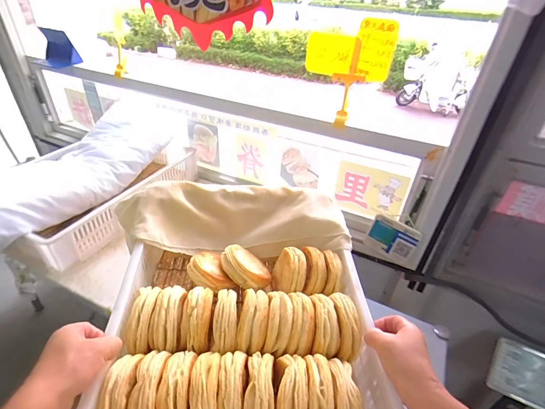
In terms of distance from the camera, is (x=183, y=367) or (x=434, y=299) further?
(x=434, y=299)

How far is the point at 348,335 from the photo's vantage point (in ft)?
1.678

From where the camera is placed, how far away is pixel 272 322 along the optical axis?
505 mm

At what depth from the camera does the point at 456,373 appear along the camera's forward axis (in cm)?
115.9

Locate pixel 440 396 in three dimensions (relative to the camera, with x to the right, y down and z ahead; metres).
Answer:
(0.212, 0.242, 0.397)

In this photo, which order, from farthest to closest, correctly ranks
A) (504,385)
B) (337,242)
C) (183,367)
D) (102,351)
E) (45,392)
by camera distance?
(504,385) → (337,242) → (183,367) → (102,351) → (45,392)

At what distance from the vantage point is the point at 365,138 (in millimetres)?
927

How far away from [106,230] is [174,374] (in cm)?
64.5

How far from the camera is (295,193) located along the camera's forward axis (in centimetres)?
74.3

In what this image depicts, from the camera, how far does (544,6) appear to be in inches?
22.82

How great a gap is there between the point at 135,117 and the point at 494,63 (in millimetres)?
1111

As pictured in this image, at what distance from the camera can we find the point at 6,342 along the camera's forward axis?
1.780 meters

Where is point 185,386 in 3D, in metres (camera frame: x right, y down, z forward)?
(-0.115, 0.240, 0.416)

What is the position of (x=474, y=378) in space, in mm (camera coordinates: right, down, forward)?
(719, 617, 1120)

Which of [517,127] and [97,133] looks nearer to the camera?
[517,127]

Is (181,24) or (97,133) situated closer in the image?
(181,24)

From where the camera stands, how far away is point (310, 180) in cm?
109.2

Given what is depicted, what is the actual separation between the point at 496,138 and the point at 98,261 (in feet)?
3.517

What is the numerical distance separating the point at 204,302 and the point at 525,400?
3.518 ft

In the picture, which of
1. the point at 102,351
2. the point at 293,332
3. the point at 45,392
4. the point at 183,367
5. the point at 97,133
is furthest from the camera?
the point at 97,133

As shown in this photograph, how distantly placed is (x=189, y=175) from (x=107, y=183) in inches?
12.67

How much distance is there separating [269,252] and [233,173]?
60.3 centimetres

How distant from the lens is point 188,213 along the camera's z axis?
27.06 inches
